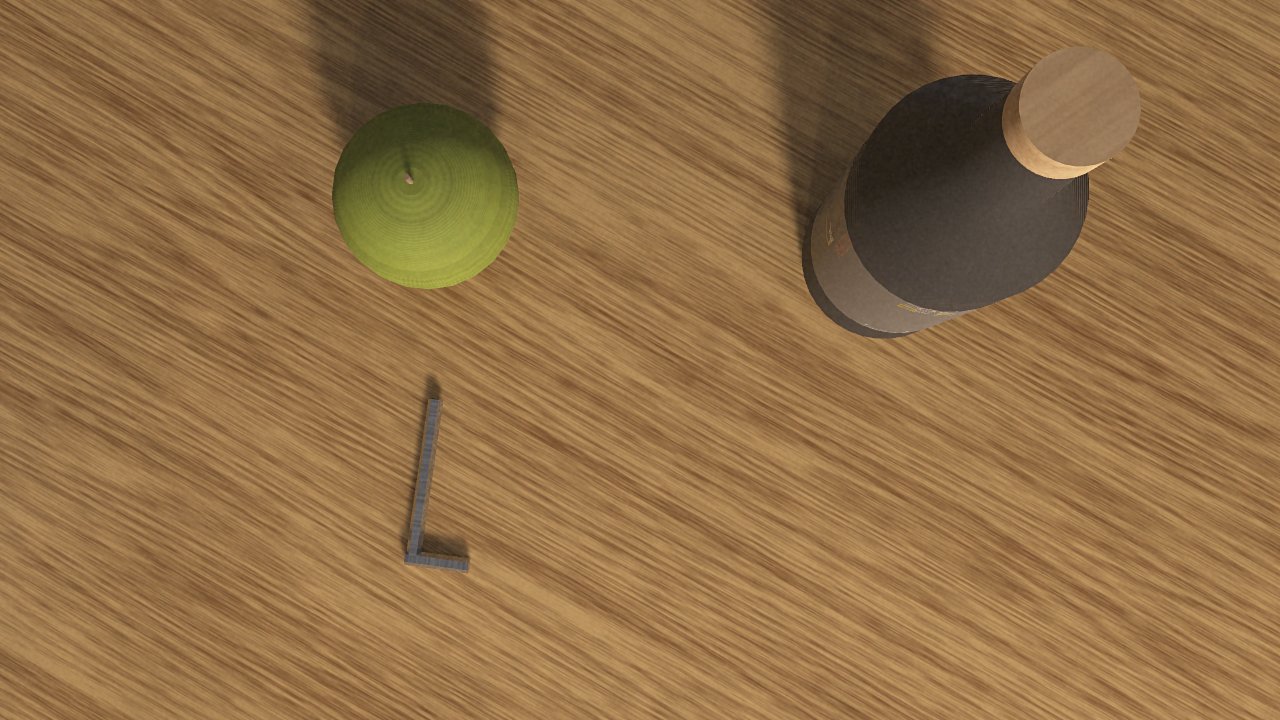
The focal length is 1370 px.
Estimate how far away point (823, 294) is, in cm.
60.5
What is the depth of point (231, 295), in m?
0.644
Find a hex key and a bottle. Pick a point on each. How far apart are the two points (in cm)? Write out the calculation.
Hex key: at (423, 497), depth ≈ 63.1 cm
Bottle: at (967, 193), depth ≈ 40.5 cm
Offset across the image ≈ 22.6 cm
Depth offset = 63.1 − 40.5 = 22.6 cm
Distance = √(offset across the image² + depth offset²) = √(22.6² + 22.6²) = 32.0 cm
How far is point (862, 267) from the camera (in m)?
0.493
